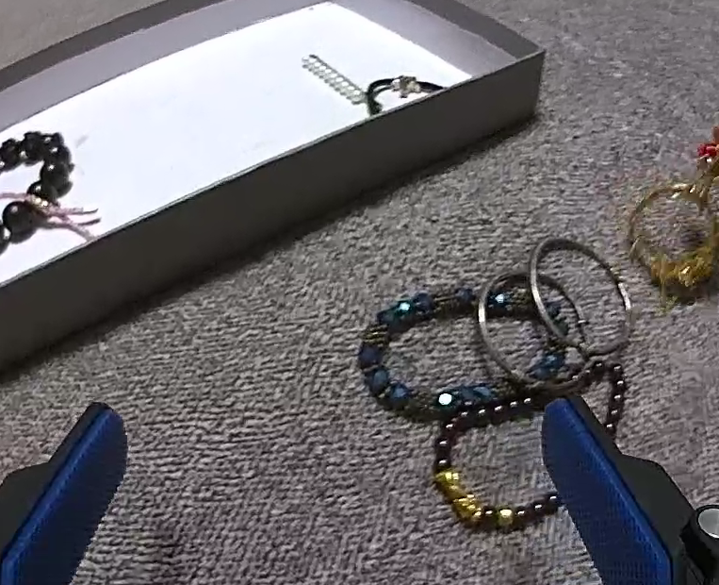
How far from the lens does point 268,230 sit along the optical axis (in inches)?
8.01

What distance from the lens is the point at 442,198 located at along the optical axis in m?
0.22

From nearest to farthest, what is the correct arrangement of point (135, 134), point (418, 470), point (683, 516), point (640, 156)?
point (683, 516) → point (418, 470) → point (640, 156) → point (135, 134)

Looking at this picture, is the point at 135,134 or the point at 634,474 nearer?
the point at 634,474

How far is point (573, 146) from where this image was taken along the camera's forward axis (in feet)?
0.79

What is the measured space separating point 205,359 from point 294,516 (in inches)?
2.17

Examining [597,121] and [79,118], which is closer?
[597,121]

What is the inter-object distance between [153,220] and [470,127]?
13.5 centimetres

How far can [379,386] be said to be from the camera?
0.17 metres

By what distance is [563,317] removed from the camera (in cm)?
18.8

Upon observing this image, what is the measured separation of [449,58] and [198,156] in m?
0.14

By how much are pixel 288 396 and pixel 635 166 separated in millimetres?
186

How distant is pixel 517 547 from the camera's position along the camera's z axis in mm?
153

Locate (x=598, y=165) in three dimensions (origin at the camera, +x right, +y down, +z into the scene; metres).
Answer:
(0.106, -0.054, 0.236)

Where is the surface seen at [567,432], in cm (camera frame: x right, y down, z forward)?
(4.0, 2.7, 10.4)

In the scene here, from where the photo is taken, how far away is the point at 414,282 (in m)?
0.19

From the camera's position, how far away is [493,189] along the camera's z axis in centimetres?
22.2

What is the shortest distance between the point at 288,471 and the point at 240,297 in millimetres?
62

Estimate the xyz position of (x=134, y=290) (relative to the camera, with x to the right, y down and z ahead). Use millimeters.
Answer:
(-75, 0, 185)

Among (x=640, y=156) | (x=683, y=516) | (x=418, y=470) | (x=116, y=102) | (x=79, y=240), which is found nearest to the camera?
(x=683, y=516)

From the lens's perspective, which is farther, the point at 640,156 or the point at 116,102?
the point at 116,102

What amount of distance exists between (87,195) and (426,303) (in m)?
0.16

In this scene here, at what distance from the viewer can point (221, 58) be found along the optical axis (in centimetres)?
31.1
